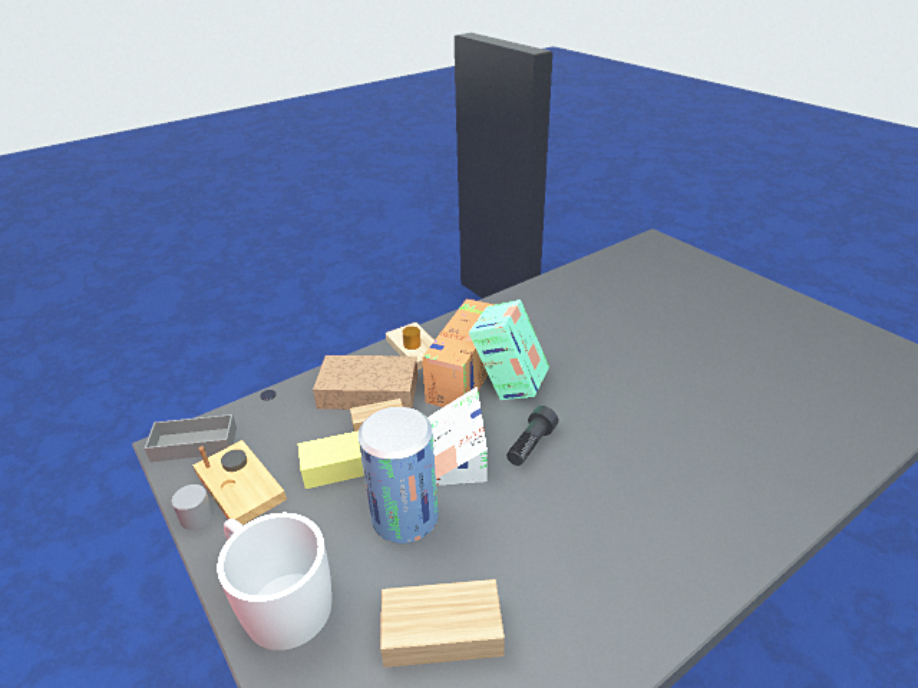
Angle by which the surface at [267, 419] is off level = 0°
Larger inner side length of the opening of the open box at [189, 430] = 0.084 metres
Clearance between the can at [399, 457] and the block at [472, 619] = 0.063 metres
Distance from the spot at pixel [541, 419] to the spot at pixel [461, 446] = 0.100 metres
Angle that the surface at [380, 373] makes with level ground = 0°
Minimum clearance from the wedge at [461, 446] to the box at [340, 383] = 0.022 metres
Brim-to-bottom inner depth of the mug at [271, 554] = 0.074 metres
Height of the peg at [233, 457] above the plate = 0.008 metres
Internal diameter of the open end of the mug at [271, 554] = 0.074 metres
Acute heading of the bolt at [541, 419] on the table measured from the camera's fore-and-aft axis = 33°
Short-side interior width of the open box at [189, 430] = 0.039 metres
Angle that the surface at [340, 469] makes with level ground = 89°
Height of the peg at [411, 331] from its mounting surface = 0.022 metres
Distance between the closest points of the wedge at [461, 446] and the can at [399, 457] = 0.012 metres
